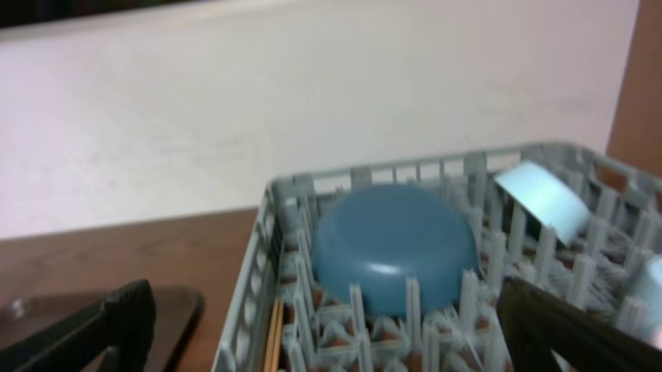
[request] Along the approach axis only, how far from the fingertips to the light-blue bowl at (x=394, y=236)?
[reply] about 23.5 cm
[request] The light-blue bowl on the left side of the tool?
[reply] nope
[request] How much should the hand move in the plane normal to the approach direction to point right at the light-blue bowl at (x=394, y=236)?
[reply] right 7.0 cm, down 12.9 cm
